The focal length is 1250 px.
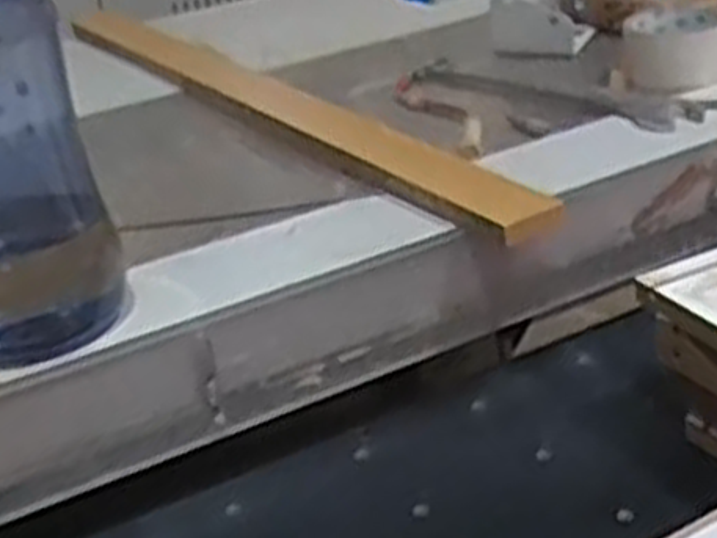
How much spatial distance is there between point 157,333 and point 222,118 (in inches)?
13.72

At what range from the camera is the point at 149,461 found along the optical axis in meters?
0.716

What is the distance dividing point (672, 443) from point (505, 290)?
0.469 ft

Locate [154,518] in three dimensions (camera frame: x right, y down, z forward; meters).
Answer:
(-0.115, 0.141, 0.730)

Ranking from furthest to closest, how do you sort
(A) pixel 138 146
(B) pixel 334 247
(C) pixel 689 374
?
1. (A) pixel 138 146
2. (B) pixel 334 247
3. (C) pixel 689 374

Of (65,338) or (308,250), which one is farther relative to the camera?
(308,250)

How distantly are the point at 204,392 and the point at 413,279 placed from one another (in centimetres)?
13.9

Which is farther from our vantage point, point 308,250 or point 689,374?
point 308,250

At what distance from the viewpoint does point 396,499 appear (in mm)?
705

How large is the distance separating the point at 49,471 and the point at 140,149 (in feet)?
1.200

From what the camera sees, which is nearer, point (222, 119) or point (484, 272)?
point (484, 272)

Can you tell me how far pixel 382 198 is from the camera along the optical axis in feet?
2.625

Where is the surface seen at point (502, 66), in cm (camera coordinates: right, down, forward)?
(12.7, -17.9, 109.5)

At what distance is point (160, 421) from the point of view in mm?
710

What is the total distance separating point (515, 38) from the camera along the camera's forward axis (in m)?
1.063

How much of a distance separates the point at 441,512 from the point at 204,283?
0.624 ft

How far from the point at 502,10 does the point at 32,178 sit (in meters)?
0.510

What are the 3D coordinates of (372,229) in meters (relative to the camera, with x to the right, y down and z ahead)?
(0.009, -0.024, 0.771)

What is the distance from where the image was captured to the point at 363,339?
29.56 inches

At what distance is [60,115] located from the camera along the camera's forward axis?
2.229 ft

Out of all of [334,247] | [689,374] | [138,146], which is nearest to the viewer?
[689,374]

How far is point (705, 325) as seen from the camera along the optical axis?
65.5 cm

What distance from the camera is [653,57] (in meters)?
0.957
